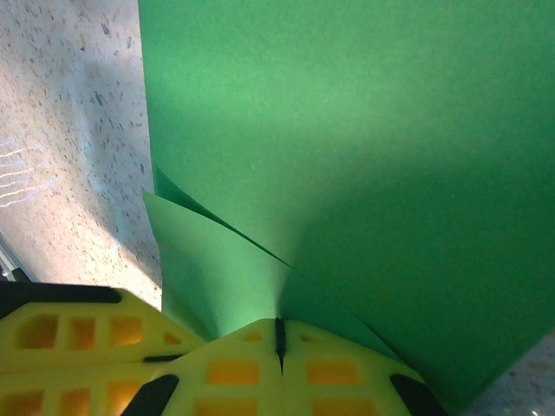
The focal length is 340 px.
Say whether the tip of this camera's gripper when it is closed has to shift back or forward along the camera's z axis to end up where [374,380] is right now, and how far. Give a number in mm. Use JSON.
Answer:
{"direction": "back", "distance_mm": 33}

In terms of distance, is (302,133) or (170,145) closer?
(302,133)

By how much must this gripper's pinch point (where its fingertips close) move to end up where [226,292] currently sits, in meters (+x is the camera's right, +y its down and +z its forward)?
(-0.018, -0.009, 0.013)

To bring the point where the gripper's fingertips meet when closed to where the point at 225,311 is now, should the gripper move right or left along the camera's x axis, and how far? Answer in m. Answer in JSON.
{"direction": "left", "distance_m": 0.019}

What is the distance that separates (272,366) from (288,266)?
2.4 centimetres

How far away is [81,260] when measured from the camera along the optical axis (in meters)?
0.221

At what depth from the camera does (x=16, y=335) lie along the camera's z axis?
0.300 feet

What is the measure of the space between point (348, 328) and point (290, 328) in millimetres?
14

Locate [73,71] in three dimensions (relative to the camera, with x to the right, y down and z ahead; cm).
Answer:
(-7.5, -5.1, 12.3)

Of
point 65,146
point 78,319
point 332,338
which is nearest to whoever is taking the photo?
point 332,338

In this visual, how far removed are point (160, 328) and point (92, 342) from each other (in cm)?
2.0

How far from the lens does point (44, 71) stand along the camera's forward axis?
0.141 m

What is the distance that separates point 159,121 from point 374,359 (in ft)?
0.269

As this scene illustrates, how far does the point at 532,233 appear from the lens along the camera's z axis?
46 millimetres

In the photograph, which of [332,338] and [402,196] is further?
[332,338]

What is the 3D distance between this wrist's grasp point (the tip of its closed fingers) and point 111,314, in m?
0.056

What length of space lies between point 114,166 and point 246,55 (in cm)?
8.6

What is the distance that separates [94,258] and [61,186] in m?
0.045

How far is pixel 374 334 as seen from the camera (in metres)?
0.073

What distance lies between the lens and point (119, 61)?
100mm

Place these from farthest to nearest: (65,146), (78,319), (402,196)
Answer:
(65,146)
(78,319)
(402,196)

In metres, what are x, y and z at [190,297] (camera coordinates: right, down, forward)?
(-0.033, 0.032, 0.125)

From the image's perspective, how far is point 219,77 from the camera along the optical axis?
7.4 cm

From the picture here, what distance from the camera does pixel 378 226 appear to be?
62 mm

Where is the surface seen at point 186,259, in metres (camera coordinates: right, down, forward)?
(-0.032, 0.016, 0.116)

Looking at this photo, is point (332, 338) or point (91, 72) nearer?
point (332, 338)

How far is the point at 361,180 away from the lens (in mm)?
61
